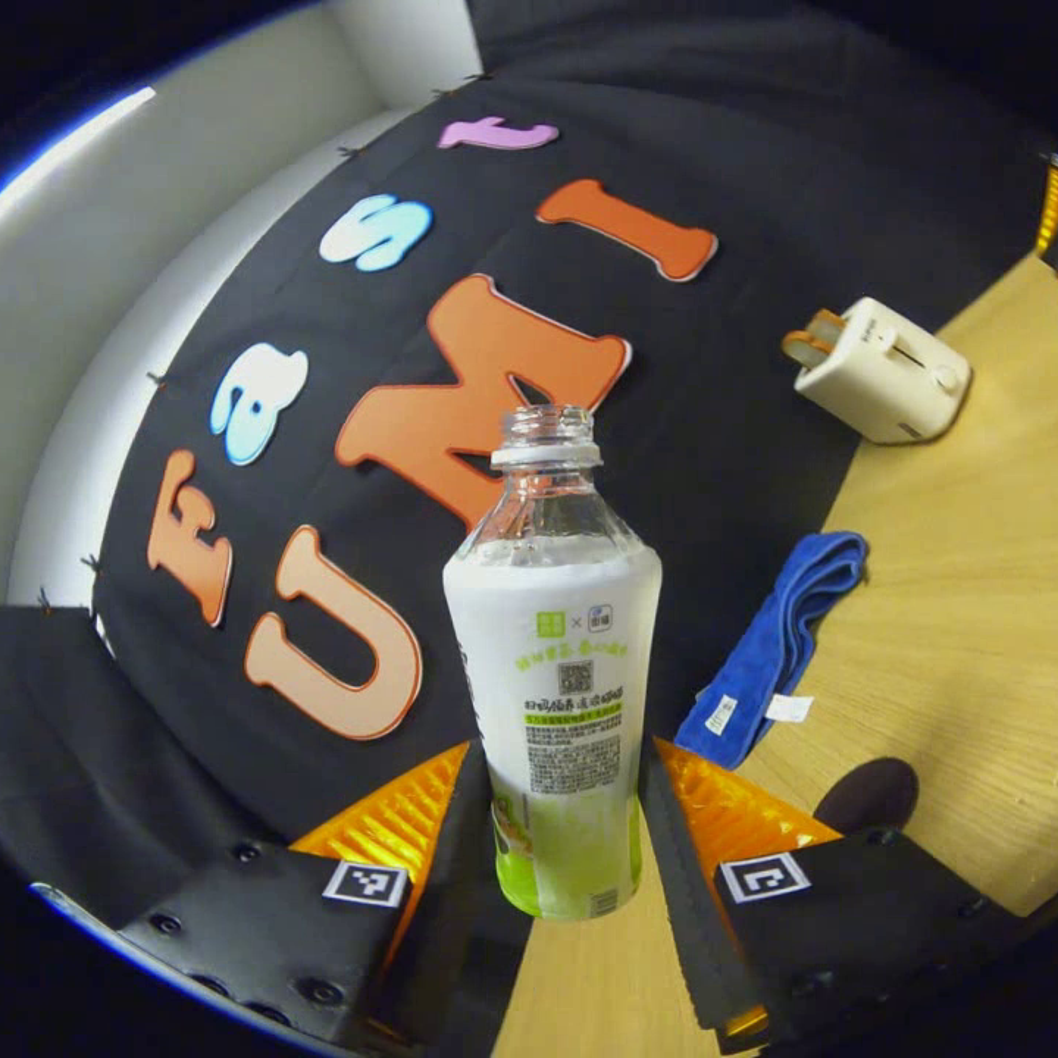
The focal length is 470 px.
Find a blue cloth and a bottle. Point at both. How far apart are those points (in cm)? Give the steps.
Blue cloth: pixel (763, 670), depth ≈ 43.6 cm
Bottle: pixel (553, 575), depth ≈ 9.7 cm
Gap in the image plane ≈ 26.1 cm
Depth gap = 43.6 - 9.7 = 33.9 cm
Distance = √(gap in the image plane² + depth gap²) = √(26.1² + 33.9²) = 42.8 cm
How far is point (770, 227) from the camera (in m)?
0.534
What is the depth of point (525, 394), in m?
0.559
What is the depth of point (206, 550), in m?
0.696
